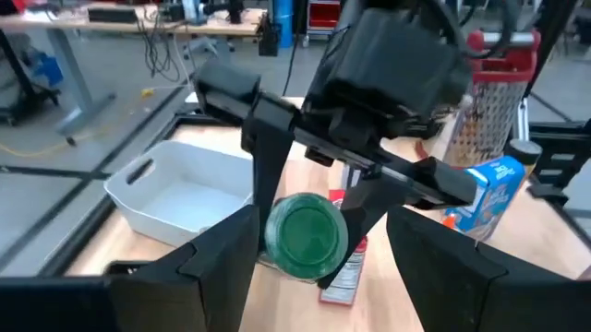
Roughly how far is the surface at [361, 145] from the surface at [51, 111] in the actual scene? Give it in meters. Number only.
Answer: 3.197
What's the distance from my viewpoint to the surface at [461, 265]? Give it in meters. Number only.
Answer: 0.066
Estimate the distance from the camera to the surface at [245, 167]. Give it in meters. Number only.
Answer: 0.461
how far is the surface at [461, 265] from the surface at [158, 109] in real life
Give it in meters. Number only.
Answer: 2.909
